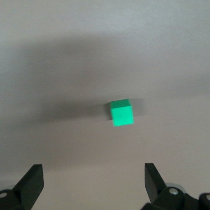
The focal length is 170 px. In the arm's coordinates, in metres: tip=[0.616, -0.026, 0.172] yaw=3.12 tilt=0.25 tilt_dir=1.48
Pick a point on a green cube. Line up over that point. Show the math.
Green cube: pixel (120, 112)
Spot straight below the gripper: (100, 101)
Error right in the image ≈ 0.037 m
Error up in the image ≈ -0.010 m
Image right, in the arm's axes = (cos(yaw), sin(yaw)) = (cos(3.12), sin(3.12)) = (-1.000, 0.022)
Image up, in the arm's axes = (-sin(yaw), cos(yaw)) = (-0.022, -1.000)
Move = error right × image right + error up × image up = 0.037 × (-1.000, 0.022) + (-0.010) × (-0.022, -1.000) = (-0.037, 0.011) m
New position = tip + move = (0.616, -0.026) + (-0.037, 0.011) = (0.579, -0.015) m
Length of the move = √((-0.037)² + 0.011²) = 0.039 m
Already lined up (within 0.02 m)? 0.039 ≥ 0.02, so no
